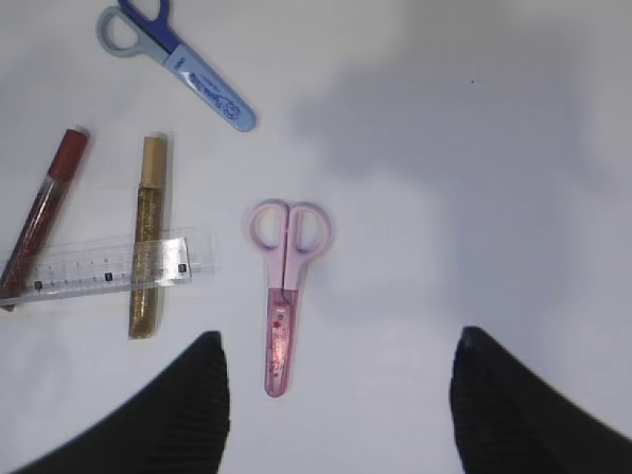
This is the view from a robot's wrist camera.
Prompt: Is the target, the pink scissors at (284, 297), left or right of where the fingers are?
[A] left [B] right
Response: A

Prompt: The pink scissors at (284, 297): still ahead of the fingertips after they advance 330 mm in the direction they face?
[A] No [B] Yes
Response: A

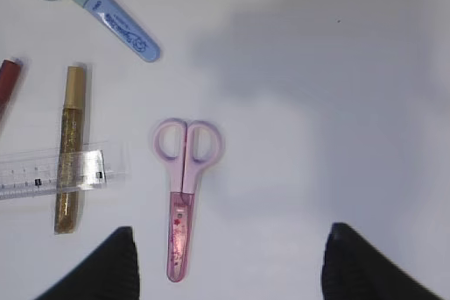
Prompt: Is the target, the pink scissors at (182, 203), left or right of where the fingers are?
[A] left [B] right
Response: A

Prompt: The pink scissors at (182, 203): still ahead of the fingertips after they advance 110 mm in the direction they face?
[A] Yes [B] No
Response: A

